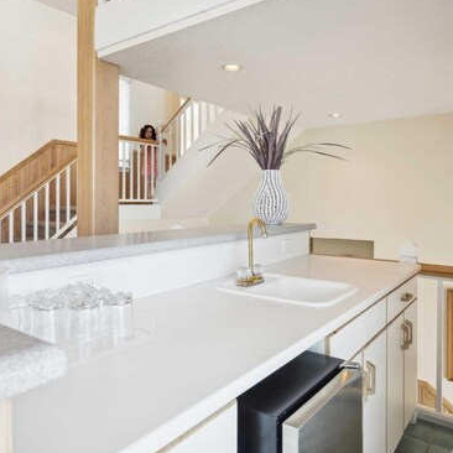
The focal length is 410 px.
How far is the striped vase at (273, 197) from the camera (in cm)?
229.5
